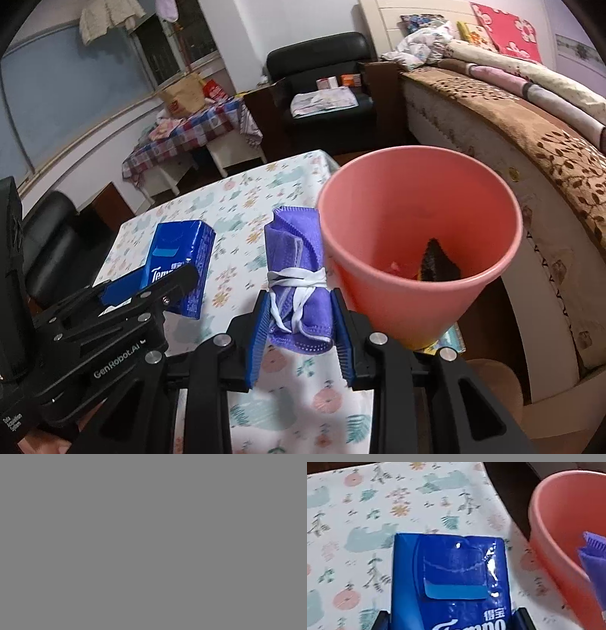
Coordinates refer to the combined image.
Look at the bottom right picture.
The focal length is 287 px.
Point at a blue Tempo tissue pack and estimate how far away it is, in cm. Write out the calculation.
Pixel: (454, 613)
Opposite edges: (390, 618), (511, 610)
Size in pixels = √((511 − 390)² + (618 − 610)²) = 121 px
True size ≈ 5.0 cm
Depth = focal length × true size ÷ size in pixels = 287 × 5.0 ÷ 121 = 11.9 cm
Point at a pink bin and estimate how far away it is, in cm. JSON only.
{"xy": [563, 562], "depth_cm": 21.9}
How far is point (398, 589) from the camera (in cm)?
11.5
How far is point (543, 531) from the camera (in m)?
0.242
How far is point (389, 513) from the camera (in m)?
0.308
